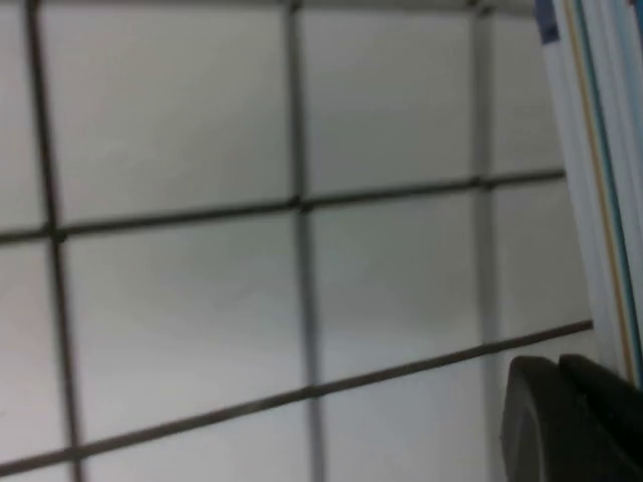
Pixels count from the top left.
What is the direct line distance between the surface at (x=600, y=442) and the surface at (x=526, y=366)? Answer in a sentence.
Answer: The vector from the surface at (x=600, y=442) to the surface at (x=526, y=366) has a length of 2.7 centimetres.
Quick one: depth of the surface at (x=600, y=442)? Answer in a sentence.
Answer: The depth at the surface at (x=600, y=442) is 8.1 centimetres.
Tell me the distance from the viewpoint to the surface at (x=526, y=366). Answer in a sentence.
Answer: The picture puts the surface at (x=526, y=366) at a depth of 10.7 centimetres.
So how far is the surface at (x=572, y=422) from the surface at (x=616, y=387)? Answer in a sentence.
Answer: From the surface at (x=572, y=422) to the surface at (x=616, y=387) it is 1.7 centimetres.
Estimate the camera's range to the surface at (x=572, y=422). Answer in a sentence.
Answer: By my estimate, the surface at (x=572, y=422) is 8.6 centimetres from the camera.
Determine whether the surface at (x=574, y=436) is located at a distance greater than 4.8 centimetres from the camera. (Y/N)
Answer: Y
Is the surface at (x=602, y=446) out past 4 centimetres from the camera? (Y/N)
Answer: Y
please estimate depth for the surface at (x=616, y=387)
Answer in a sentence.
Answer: The distance from the camera to the surface at (x=616, y=387) comes out to 9.7 centimetres.
